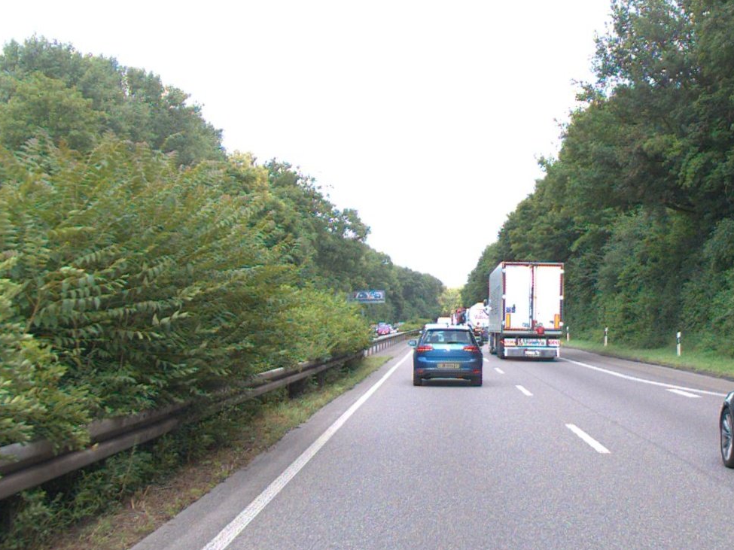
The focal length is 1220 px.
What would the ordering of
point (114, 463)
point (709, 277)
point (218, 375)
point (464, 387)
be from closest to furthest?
point (114, 463), point (218, 375), point (464, 387), point (709, 277)

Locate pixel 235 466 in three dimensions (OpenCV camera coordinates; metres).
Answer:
(-1.39, 1.93, 12.95)

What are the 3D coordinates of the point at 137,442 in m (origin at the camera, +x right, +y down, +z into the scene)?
(-1.90, 1.33, 10.26)

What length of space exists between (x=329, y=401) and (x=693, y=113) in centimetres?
3599

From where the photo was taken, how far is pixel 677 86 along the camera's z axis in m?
54.4

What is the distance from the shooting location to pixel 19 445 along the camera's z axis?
715 cm

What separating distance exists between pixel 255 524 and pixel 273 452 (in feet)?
16.6

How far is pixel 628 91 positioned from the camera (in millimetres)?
58624

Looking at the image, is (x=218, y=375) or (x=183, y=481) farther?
(x=218, y=375)

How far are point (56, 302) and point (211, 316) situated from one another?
1.96m

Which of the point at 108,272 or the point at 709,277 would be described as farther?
the point at 709,277

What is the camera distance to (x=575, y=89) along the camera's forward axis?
61354 millimetres

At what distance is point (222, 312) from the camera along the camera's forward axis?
11821 millimetres

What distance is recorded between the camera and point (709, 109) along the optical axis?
54.1 meters

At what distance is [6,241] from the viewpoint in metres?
8.82

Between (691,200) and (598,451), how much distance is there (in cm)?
4747

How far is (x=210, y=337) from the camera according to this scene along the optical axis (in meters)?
12.6

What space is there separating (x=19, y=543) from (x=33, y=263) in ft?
6.35

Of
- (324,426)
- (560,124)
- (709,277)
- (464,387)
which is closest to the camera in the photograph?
(324,426)

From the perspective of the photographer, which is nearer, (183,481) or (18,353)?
(18,353)

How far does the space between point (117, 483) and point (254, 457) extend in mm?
4250

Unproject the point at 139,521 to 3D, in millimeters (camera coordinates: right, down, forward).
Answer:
(-1719, 1790, 9349)

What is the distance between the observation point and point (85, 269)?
348 inches
